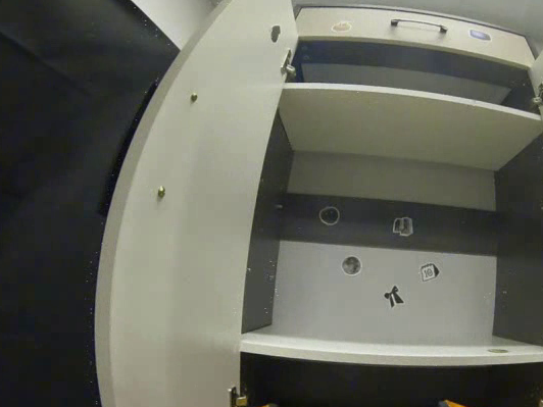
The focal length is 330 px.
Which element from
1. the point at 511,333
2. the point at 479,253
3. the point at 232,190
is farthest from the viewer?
the point at 479,253

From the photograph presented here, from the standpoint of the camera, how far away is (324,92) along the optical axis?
1.714 feet

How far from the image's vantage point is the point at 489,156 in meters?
0.575

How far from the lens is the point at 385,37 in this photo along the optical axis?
0.535 meters

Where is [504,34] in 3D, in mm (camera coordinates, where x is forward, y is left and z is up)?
(490, -447, 464)

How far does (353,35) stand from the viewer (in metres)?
0.551

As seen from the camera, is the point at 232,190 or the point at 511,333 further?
the point at 511,333

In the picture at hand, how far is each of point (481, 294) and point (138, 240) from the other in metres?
0.667

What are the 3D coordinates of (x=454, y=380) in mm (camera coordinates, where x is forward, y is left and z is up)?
(493, -360, -408)

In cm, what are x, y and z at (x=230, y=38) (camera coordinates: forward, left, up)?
(30.5, 5.6, 19.9)

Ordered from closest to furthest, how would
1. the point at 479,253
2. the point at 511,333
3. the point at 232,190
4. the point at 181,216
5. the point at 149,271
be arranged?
the point at 149,271 → the point at 181,216 → the point at 232,190 → the point at 511,333 → the point at 479,253

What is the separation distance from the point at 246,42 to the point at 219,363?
1.363ft

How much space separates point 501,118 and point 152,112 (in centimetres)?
53.3

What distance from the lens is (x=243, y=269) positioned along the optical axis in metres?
0.410

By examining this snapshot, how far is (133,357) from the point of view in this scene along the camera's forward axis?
0.590 feet

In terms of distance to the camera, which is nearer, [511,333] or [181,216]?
[181,216]

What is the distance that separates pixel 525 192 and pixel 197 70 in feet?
1.909

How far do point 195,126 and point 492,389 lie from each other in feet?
2.333

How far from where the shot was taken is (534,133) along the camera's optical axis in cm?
44.4

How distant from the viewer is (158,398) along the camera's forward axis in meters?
0.196

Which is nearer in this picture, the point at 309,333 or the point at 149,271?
the point at 149,271

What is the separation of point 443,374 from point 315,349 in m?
0.370

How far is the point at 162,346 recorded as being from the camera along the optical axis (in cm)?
21.9
